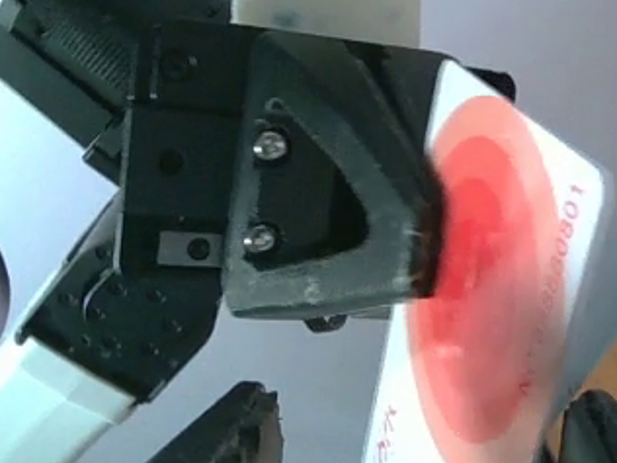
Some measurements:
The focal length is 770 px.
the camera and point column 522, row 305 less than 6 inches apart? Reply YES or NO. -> YES
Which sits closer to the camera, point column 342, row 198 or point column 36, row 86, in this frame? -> point column 342, row 198
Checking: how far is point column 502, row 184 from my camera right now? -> about 3.8 inches
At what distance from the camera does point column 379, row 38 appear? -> about 7.6 inches
